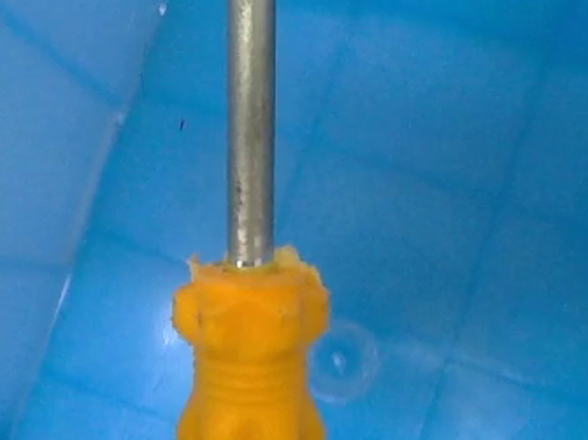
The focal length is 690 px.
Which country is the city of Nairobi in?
Nairobi is in Kenya.

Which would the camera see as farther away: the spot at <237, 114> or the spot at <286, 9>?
The spot at <286, 9>

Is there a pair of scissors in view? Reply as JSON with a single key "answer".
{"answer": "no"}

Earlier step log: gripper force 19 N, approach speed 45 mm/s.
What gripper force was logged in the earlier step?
19 N

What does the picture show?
A screwdriver with an orange handle and a metal shaft, seen against a glossy blue surface.

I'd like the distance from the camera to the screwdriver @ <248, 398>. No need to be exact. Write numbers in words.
Three inches

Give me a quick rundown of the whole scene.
An orange-handled tool with a bare metal shaft runs vertically through the frame, with the handle at the bottom. Behind it is a shiny blue surface with faint darker lines and a few light reflections. There is also a faint round mark just right of the handle.

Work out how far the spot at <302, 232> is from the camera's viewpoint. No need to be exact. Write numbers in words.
Six inches

